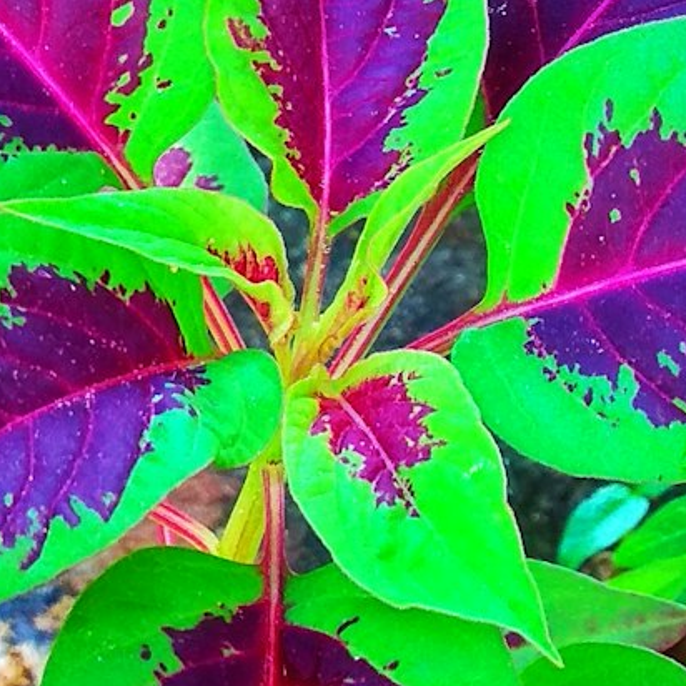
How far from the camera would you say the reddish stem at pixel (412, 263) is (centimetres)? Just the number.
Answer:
25.8
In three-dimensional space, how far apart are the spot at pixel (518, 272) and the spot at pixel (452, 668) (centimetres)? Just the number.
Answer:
4.6
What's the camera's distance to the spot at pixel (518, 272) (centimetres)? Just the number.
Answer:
22.7
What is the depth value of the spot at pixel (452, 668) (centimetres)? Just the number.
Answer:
21.0
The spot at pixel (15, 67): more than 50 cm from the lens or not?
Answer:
No
